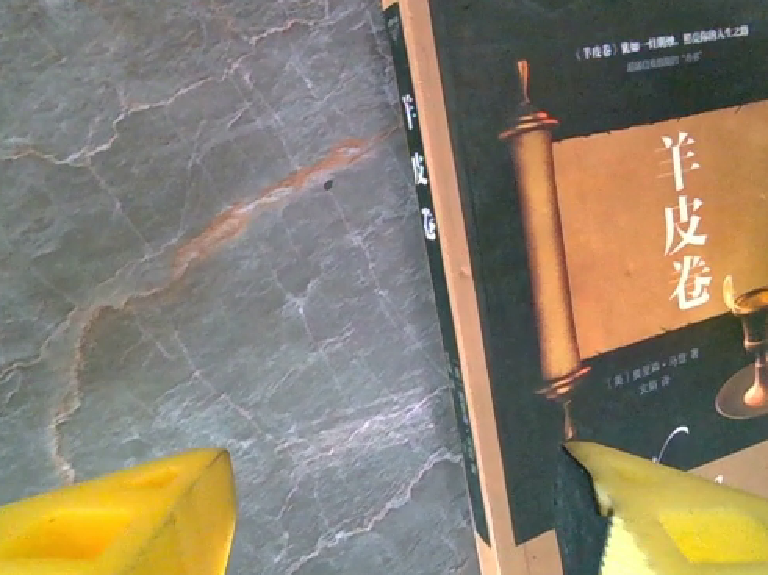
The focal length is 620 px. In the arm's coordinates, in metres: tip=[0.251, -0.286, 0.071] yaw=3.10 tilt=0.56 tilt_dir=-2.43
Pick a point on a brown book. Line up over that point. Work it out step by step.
Brown book: at (637, 127)
Where the gripper would land: (292, 378)
Error right in the picture ≈ 0.090 m
Error up in the picture ≈ 0.060 m
Picture right, in the arm's axes = (cos(yaw), sin(yaw)) = (cos(3.10), sin(3.10)) = (-0.999, 0.042)
Picture up, in the arm's axes = (-sin(yaw), cos(yaw)) = (-0.042, -0.999)
Move = error right * picture right + error up * picture up = 0.090 * (-0.999, 0.042) + 0.060 * (-0.042, -0.999) = (-0.092, -0.056) m
New position = tip + move = (0.251, -0.286) + (-0.092, -0.056) = (0.159, -0.342) m
Length of the move = sqrt((-0.092)^2 + (-0.056)^2) = 0.108 m
Lined up before moving (within 0.02 m)? 0.108 >= 0.02, so no
